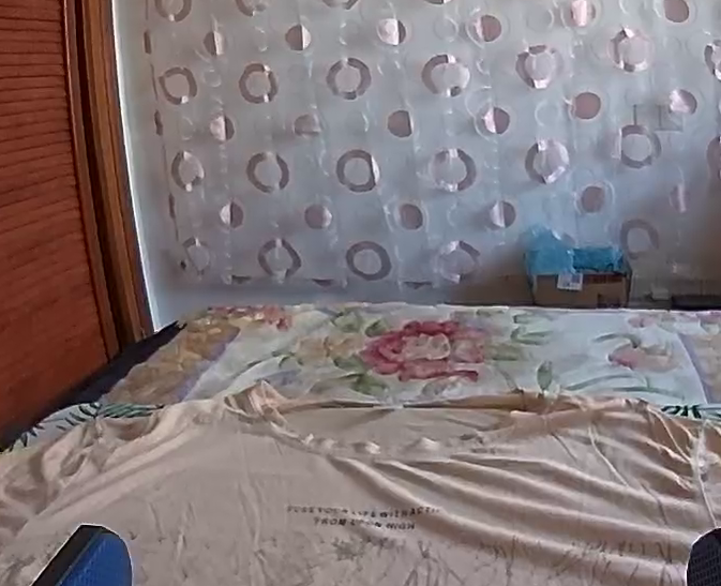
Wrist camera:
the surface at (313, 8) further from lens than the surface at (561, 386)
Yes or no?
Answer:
Yes
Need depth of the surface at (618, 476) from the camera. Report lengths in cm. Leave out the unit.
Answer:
37
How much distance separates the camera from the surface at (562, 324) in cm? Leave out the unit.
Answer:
139
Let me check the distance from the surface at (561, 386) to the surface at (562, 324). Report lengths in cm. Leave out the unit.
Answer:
31
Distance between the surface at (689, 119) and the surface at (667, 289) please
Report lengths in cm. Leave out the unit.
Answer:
55
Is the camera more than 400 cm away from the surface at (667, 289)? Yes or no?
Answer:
No
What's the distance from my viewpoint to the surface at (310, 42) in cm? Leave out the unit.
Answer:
205
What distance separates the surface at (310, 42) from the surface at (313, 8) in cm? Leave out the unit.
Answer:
12
